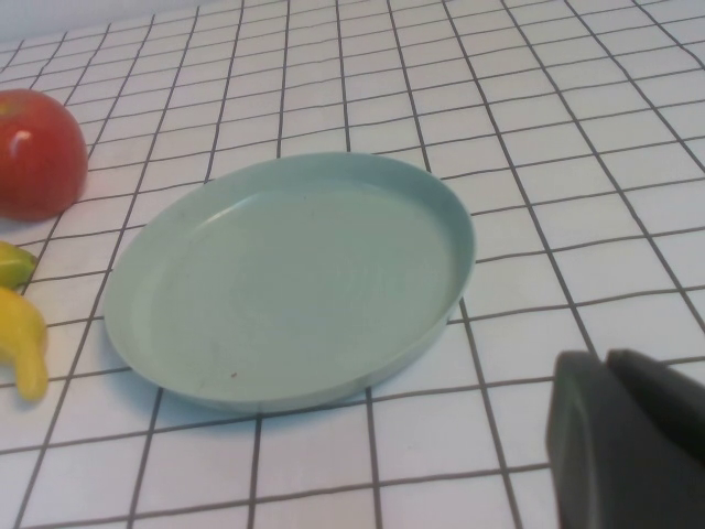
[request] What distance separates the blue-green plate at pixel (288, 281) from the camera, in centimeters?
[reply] I'd estimate 37.0 centimeters.
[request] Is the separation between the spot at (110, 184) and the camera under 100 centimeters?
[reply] yes
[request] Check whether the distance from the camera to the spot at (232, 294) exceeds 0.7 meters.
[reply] no
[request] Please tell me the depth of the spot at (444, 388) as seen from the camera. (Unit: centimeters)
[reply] Looks like 30.5 centimeters.
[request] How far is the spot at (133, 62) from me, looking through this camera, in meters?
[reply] Looks like 0.661 meters.
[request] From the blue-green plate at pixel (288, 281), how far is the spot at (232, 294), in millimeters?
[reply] Roughly 31 millimeters.
